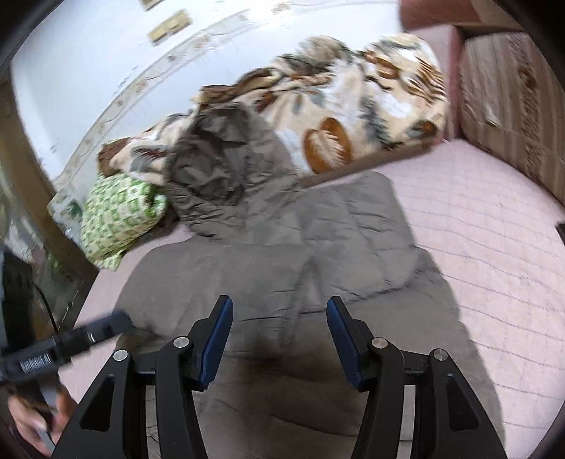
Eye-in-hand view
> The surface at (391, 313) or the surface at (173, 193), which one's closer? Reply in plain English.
The surface at (391, 313).
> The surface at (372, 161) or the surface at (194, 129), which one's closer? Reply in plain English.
The surface at (194, 129).
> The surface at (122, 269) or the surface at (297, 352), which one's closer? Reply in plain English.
The surface at (297, 352).
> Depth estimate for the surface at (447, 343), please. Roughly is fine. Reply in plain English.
124 mm.
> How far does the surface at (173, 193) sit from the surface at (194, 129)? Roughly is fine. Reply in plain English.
My estimate is 144 mm.
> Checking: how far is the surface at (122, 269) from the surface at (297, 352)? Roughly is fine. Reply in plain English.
Roughly 667 mm in a straight line.
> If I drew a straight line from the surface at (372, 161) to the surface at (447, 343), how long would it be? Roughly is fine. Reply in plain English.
407 mm
